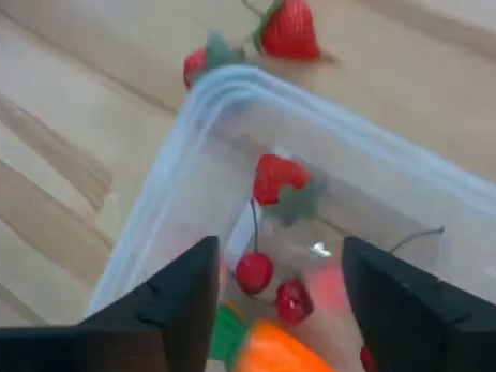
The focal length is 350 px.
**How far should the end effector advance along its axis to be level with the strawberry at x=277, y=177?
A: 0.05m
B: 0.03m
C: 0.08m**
C: 0.08m

